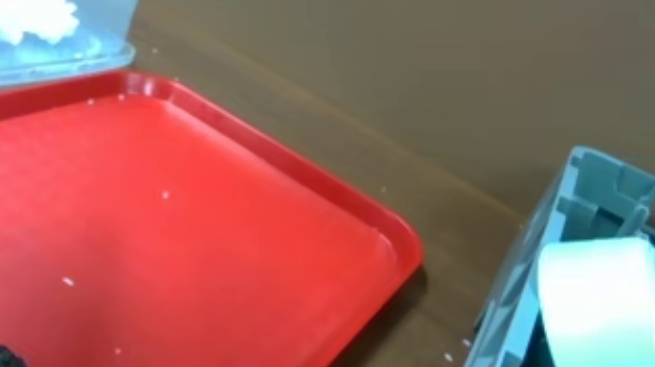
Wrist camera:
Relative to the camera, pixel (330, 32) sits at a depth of 68 centimeters.
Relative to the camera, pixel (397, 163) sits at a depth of 64 centimeters.
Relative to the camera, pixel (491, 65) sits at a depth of 61 centimeters.
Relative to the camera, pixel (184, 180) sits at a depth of 48 centimeters.
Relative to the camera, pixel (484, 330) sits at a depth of 39 centimeters.
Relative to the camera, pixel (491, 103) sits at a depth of 62 centimeters.
